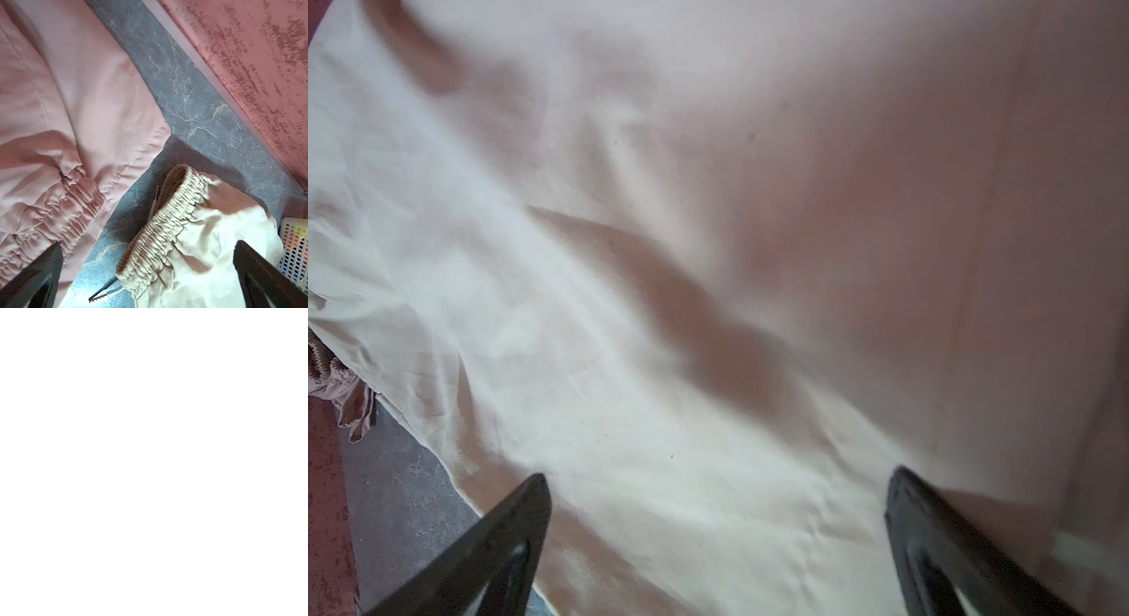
If the end effector travels 200 millimeters straight along where it's pointed, does it stop short of the beige shorts at (210, 240)? Return JSON. -> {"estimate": false}
Determine whether the beige shorts at (210, 240) is positioned to the right of the gripper in the frame. Return JSON. -> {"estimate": true}
